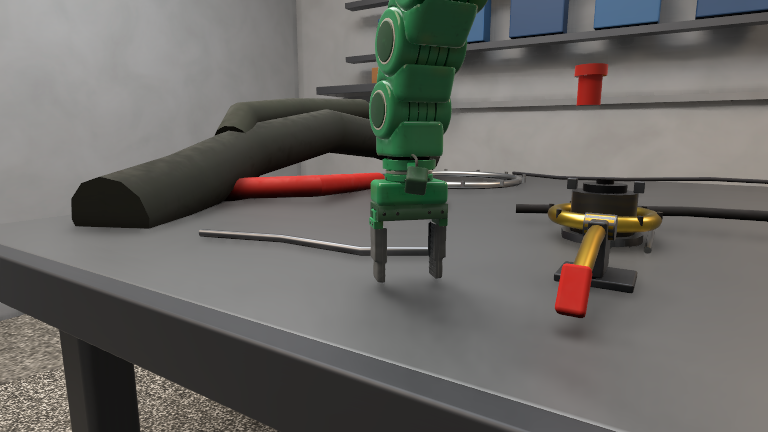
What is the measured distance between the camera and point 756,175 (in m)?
2.56

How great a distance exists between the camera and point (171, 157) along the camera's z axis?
1.21m

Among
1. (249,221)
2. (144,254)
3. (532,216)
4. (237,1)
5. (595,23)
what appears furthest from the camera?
(237,1)

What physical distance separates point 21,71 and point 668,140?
3.66m

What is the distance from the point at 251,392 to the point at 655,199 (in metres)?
1.46

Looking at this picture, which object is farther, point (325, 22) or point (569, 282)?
point (325, 22)

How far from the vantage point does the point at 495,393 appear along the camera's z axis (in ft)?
1.21

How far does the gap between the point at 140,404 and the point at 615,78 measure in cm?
304.2

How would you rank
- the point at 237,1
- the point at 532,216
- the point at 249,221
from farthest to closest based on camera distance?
1. the point at 237,1
2. the point at 532,216
3. the point at 249,221

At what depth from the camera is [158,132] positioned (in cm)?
309.5

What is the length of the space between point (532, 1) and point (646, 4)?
0.63m

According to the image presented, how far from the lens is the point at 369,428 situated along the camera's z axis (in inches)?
15.41

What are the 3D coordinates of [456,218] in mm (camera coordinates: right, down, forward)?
(180, 6, 1136)

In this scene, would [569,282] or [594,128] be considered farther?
[594,128]

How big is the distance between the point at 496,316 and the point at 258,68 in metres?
3.71

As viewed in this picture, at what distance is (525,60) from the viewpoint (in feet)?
10.23

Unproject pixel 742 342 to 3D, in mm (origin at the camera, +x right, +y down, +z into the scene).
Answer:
(359, 127, 458)

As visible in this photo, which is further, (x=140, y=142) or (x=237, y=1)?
(x=237, y=1)

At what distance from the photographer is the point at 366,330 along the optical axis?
484 millimetres

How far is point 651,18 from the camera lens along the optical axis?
2.53 meters

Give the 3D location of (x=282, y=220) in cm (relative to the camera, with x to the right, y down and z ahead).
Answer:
(-24.4, 1.1, 110.3)

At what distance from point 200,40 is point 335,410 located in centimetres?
347.2

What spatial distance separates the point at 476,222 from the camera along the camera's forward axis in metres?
1.08
